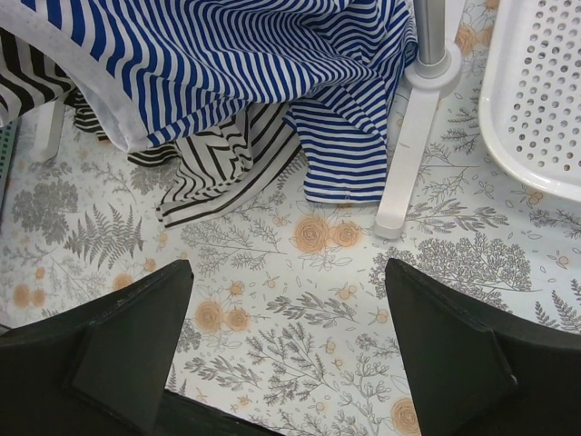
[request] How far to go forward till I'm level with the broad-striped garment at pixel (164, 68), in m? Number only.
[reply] 0.119
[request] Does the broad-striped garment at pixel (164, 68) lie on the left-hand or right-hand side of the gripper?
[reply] left
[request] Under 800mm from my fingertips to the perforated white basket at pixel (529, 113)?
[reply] yes
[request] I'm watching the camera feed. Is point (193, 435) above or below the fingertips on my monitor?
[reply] below
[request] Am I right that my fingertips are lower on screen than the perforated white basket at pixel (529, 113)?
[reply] yes
